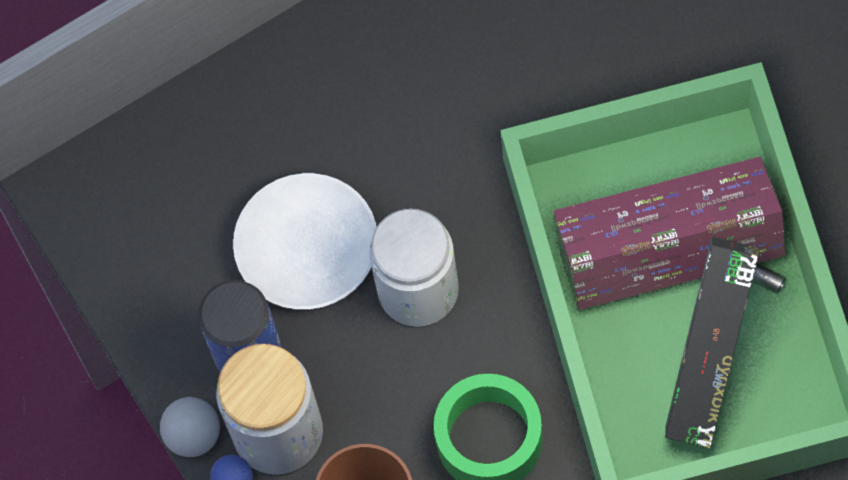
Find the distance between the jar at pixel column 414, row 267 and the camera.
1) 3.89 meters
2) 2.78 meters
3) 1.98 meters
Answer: 2
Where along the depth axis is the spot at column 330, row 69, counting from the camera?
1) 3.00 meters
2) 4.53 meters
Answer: 1
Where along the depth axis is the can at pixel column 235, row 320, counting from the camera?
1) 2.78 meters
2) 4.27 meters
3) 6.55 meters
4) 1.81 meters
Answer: 1
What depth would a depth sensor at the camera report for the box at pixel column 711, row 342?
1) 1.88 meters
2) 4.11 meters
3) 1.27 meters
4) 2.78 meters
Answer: 4
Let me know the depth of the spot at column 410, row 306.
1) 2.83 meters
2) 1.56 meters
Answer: 1
